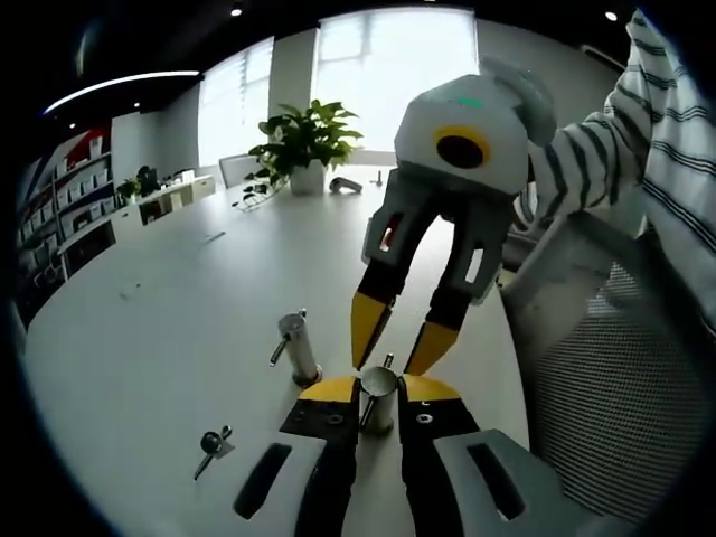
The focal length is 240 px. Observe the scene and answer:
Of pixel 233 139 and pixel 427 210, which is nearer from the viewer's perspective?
pixel 427 210

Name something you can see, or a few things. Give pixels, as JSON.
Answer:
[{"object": "mesh chair", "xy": [604, 382]}]

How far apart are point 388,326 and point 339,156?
2.344 feet

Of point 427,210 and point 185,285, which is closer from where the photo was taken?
point 427,210

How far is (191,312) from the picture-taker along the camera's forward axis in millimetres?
237

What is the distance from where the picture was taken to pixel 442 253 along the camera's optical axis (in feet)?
1.330

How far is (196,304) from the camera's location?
251 mm

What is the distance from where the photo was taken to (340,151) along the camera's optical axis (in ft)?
2.521

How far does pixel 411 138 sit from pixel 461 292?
8.7cm

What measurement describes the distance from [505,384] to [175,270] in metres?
0.521

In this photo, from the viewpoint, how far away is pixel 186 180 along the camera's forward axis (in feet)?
8.141

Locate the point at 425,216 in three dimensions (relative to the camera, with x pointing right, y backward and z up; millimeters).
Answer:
(31, -142, 36)

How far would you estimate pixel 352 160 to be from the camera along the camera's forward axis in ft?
7.755

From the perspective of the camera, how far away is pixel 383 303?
138 millimetres

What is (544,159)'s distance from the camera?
0.144m

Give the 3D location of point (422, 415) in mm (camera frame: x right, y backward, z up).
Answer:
(17, -73, -51)

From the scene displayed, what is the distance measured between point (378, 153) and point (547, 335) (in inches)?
96.10

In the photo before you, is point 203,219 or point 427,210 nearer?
point 427,210
